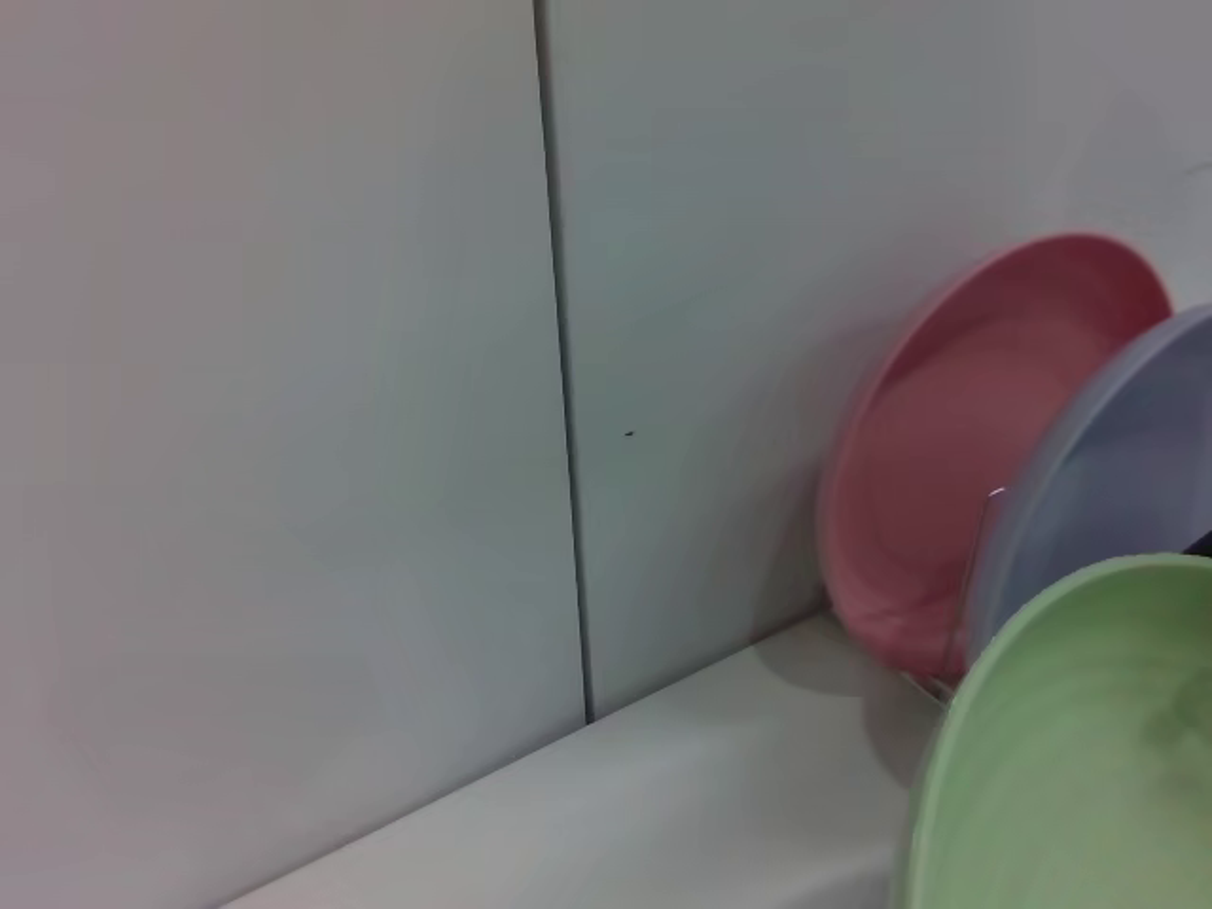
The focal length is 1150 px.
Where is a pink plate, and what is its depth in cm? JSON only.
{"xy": [966, 436], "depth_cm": 49.6}
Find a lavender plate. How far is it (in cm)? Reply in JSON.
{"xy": [1118, 476], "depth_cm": 43.6}
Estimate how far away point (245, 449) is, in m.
0.357
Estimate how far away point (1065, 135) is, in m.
0.510
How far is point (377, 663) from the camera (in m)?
0.423
